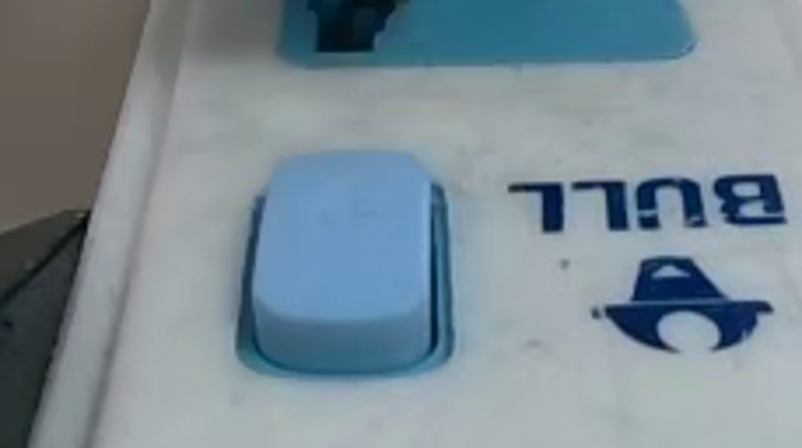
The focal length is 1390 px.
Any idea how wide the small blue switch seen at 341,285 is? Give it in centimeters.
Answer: Just about 1.1 centimetres.
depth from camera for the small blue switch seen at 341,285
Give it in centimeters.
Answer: The small blue switch seen at 341,285 sits about 8.2 centimetres away.
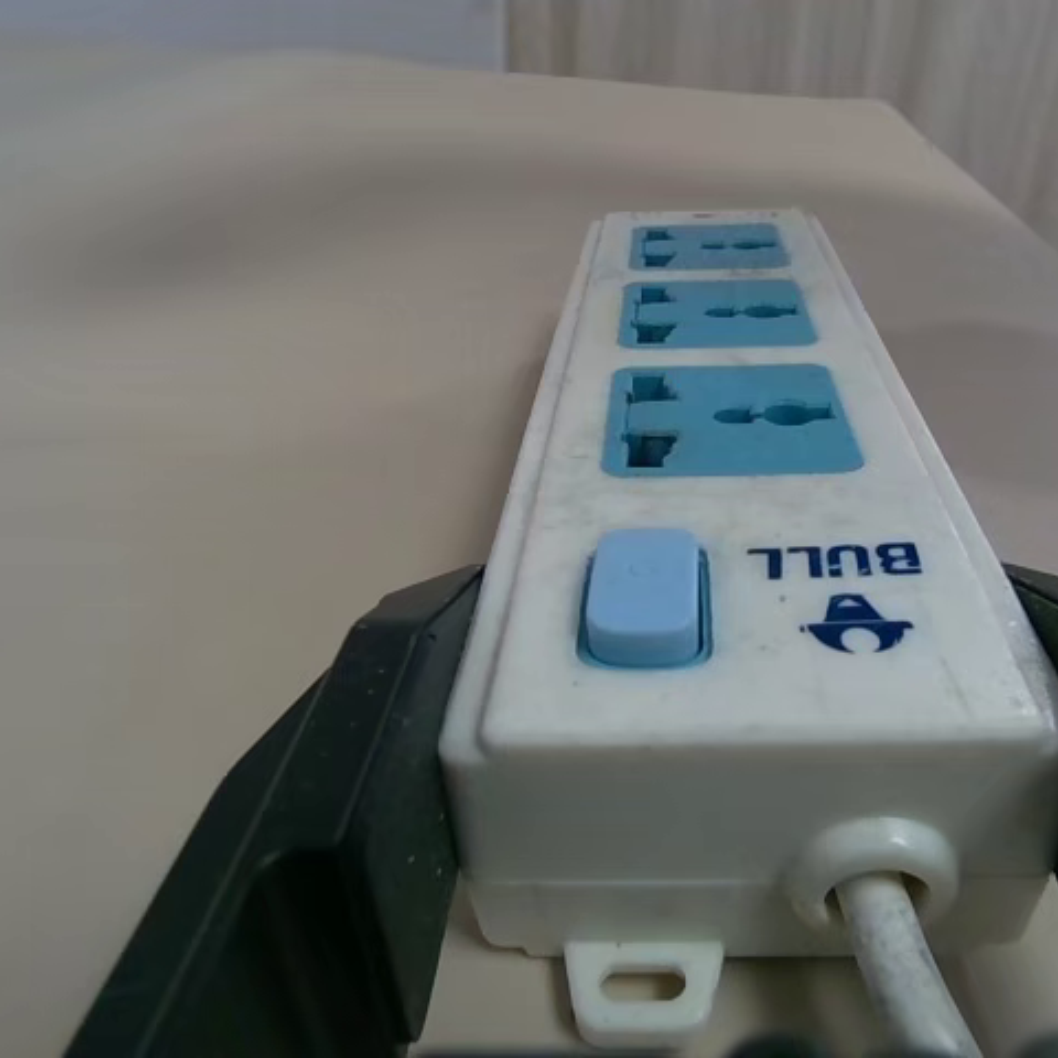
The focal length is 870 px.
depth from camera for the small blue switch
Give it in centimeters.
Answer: The small blue switch sits about 8.4 centimetres away.
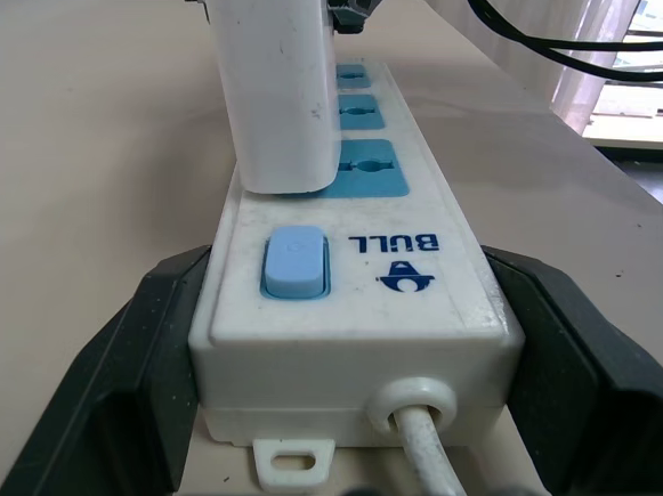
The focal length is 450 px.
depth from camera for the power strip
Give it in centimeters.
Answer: The power strip sits about 7.7 centimetres away.
